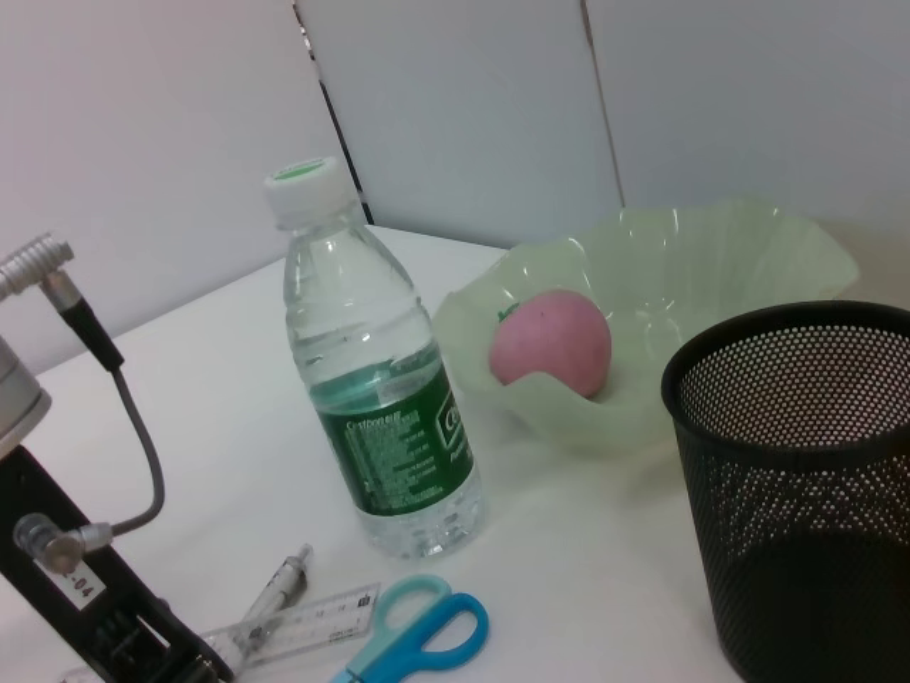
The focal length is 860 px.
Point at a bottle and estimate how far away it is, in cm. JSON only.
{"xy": [373, 373], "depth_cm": 34.8}
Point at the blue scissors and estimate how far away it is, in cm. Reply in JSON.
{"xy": [415, 635], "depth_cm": 34.1}
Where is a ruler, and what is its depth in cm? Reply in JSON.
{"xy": [306, 623], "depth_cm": 37.1}
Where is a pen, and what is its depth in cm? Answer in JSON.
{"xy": [273, 592], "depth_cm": 38.1}
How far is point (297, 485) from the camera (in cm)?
47.4
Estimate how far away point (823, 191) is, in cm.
45.3
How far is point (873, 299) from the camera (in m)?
0.46
